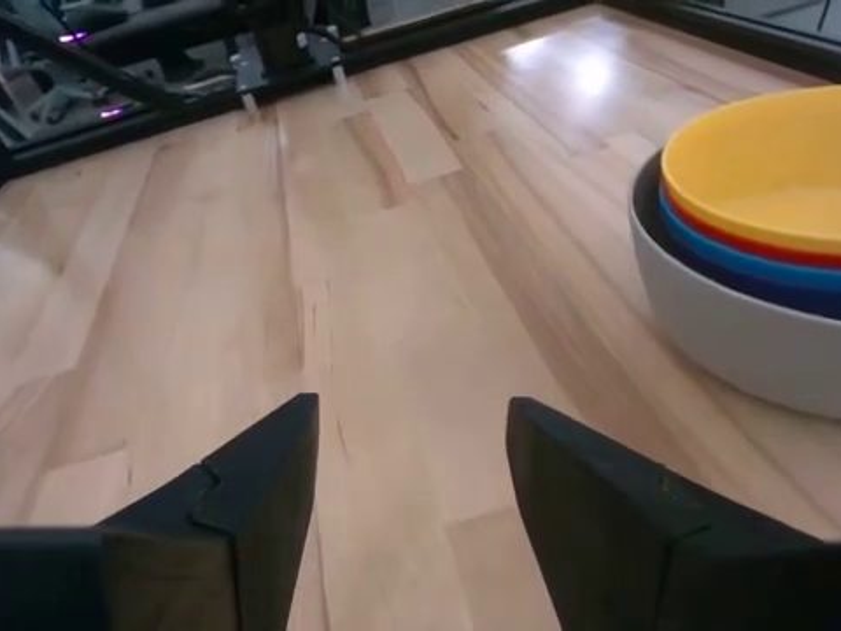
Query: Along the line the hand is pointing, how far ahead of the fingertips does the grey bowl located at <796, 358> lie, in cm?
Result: 7 cm more.
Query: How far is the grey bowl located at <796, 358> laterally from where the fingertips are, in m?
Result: Best guess: 0.13 m right.
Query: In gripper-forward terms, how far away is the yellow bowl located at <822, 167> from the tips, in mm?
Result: That'd be 146 mm.
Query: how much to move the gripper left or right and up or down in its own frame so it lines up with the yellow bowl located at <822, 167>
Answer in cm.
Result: Shift 18 cm right and 3 cm up.
